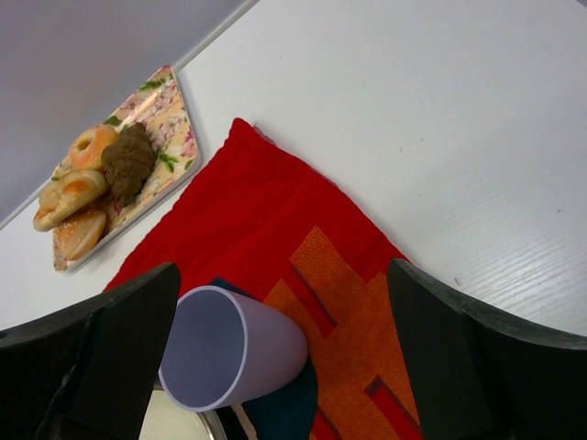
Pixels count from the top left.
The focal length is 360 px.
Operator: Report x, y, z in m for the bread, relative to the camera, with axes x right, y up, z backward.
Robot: (-0.280, -0.015, -0.470)
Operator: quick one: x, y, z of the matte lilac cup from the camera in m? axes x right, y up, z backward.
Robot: (-0.053, -0.105, -0.291)
